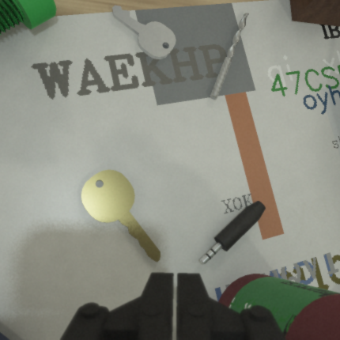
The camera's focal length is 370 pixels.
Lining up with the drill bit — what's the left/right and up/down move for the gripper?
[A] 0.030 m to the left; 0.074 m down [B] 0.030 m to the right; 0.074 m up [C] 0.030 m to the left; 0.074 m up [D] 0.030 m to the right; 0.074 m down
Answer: [B] 0.030 m to the right; 0.074 m up
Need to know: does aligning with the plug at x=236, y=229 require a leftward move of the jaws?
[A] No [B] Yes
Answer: [A] No
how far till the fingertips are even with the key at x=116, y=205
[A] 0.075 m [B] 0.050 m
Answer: [A] 0.075 m
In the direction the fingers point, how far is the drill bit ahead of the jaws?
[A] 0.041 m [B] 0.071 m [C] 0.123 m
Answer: [C] 0.123 m
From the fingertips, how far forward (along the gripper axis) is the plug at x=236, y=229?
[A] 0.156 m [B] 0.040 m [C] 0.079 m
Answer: [C] 0.079 m
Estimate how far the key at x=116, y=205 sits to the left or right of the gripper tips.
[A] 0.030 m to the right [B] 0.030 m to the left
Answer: [B] 0.030 m to the left
